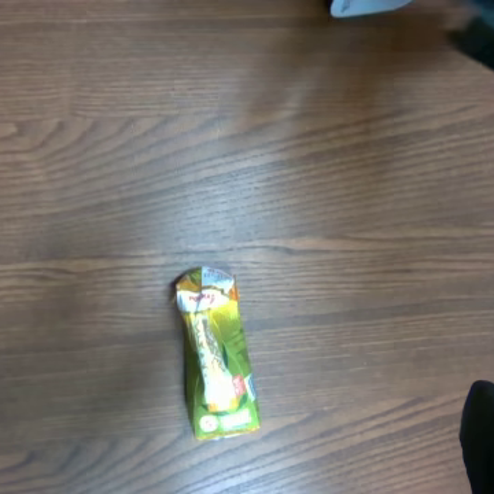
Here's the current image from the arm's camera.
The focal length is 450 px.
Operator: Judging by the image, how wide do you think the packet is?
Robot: 5 cm
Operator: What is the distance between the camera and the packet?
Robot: 36 cm
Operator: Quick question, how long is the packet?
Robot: 14 cm
